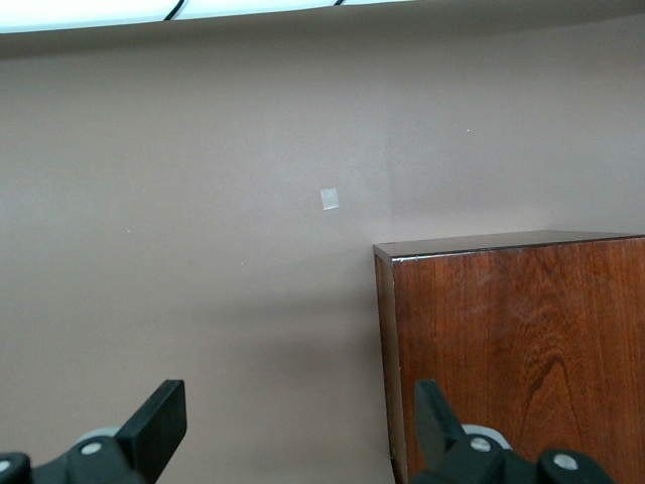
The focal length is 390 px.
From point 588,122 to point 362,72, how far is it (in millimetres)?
345

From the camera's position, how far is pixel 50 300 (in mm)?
611

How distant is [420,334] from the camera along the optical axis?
391 millimetres

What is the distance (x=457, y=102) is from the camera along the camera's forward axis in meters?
0.580

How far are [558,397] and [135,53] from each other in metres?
0.715

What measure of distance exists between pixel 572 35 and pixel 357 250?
448mm

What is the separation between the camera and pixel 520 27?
0.571m

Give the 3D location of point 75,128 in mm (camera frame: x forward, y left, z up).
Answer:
(595, 385, 181)

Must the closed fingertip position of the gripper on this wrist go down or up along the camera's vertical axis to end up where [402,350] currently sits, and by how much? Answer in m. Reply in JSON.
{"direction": "down", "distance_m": 0.042}

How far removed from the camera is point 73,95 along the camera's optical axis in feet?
1.942

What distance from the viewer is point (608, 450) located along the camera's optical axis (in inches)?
15.58

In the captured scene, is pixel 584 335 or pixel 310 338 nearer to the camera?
pixel 584 335

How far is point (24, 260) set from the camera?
1.997 ft

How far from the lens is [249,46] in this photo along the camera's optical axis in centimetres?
58.1

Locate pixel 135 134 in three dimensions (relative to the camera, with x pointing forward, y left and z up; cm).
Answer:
(59.3, 29.1, 17.1)

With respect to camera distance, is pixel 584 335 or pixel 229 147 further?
pixel 229 147

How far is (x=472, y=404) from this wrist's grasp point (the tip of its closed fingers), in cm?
29.7

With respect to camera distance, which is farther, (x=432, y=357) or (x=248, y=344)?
(x=248, y=344)

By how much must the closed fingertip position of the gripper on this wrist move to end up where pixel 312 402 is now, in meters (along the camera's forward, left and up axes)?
(0.447, 0.010, -0.183)

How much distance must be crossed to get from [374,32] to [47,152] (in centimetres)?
53.1

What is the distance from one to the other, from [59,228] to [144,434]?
2.002 feet

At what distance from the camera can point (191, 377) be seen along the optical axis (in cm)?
61.3

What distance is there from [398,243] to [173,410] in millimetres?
460

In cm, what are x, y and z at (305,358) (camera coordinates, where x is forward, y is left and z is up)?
(60.7, 3.1, -17.4)

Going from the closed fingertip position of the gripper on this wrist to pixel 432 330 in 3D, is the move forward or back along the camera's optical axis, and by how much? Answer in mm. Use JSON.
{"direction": "forward", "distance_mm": 226}
